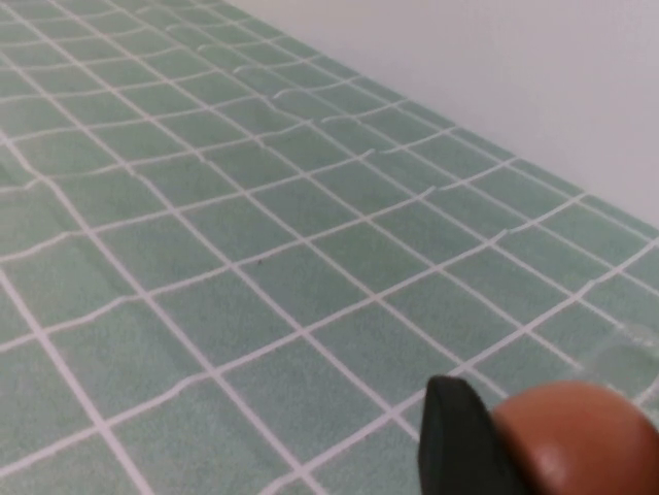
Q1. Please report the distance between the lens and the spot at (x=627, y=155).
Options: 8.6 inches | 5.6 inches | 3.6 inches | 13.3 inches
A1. 13.3 inches

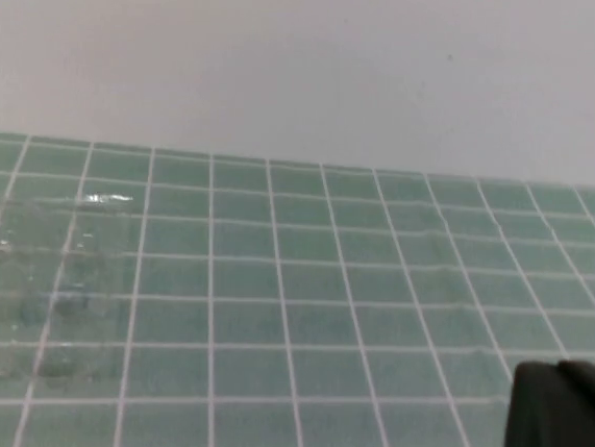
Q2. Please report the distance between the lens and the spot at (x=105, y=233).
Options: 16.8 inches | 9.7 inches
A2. 16.8 inches

